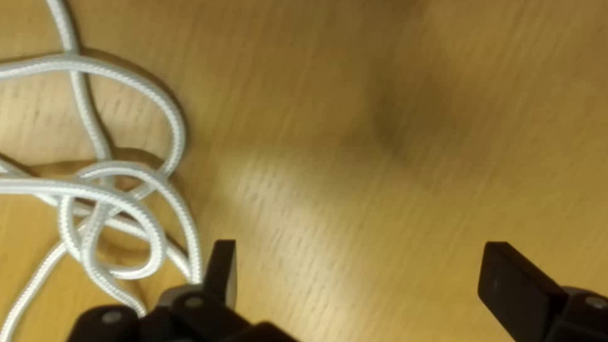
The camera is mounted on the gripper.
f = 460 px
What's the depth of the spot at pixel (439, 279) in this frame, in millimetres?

roughly 244 mm

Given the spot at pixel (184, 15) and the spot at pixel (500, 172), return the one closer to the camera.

the spot at pixel (184, 15)

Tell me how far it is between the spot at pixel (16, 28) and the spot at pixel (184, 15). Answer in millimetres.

roughly 65 mm

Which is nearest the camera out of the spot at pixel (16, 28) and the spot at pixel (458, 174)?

the spot at pixel (16, 28)

